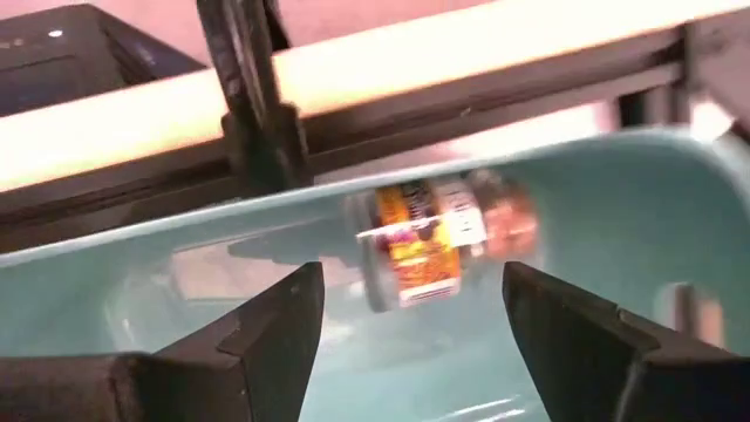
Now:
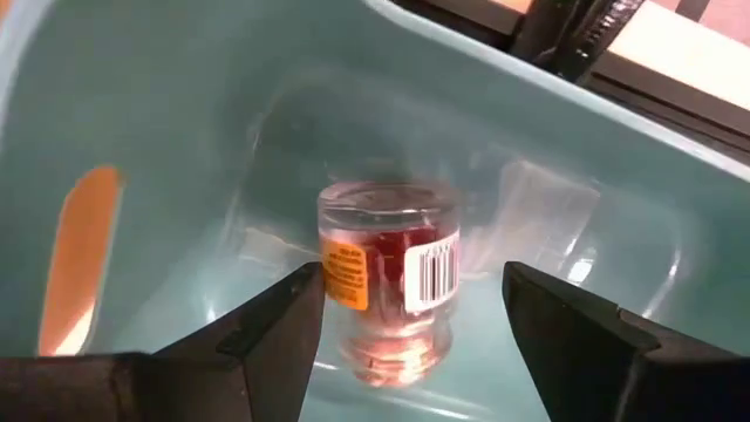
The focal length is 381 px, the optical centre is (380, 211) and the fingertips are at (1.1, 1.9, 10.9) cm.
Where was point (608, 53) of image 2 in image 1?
[306, 118]
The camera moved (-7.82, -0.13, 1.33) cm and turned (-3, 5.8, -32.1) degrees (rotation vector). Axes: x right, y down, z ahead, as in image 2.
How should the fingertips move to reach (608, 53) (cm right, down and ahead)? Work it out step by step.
In image 1: (306, 118)
Lens distortion: small
With the camera's turn undone = (306, 118) rotated by (3, -5.8, 32.1) degrees = (335, 59)
Disparity in x = 335 - 608 = -273 px
Pixels from centre = 335 - 380 = -45 px
Depth = (focal length * move right - pixels from centre * move ahead) / disparity = (381 * (-7.82) - (-45) * 1.33) / (-273) = (-2979.42 - (-59.85)) / (-273) = -2919.57 / (-273) = 10.7 cm
Right of the camera = (x - centre x) * depth / focal length = (608 - 380) * 10.7 / 381 = 6.4 cm
Down from the camera = (y - centre y) * depth / focal length = (53 - 211) * 10.7 / 381 = -4.4 cm
Offset = (right, down, depth) - fingertips = (6.4, -4.4, 10.7) - (1.1, 1.9, 10.9) = (5.3, -6.3, -0.2) cm
Is that point where the fingertips would close? no
